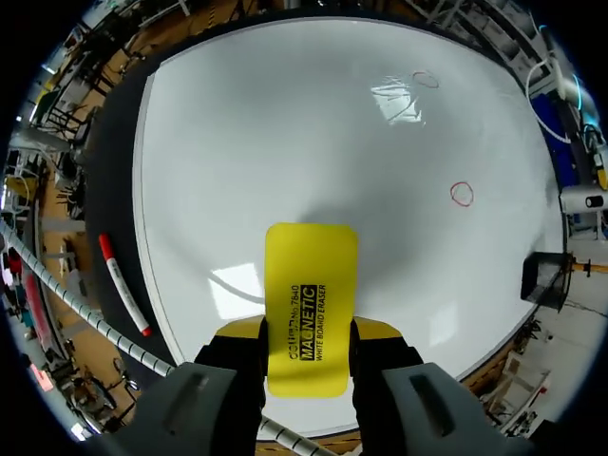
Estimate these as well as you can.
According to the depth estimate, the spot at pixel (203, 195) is 16.4 cm from the camera.
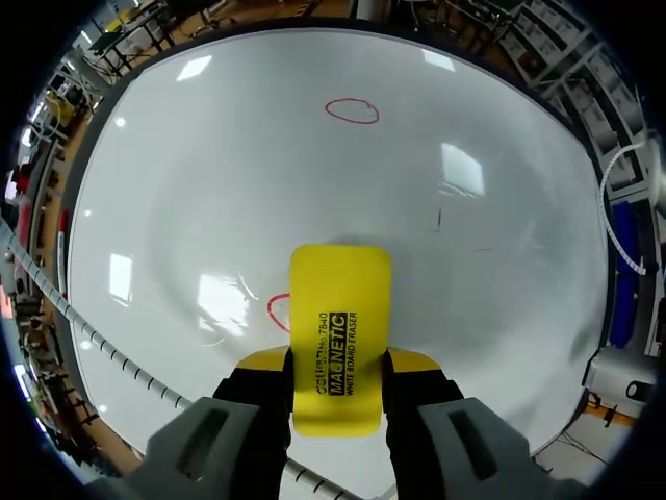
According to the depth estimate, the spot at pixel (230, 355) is 12.9 cm from the camera.
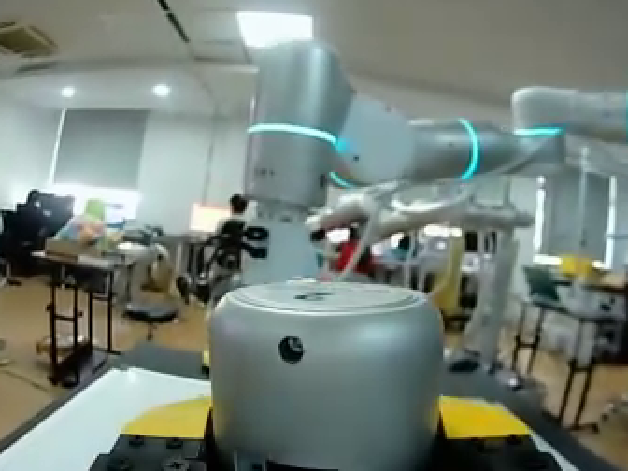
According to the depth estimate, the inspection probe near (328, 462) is 6.8 cm from the camera.
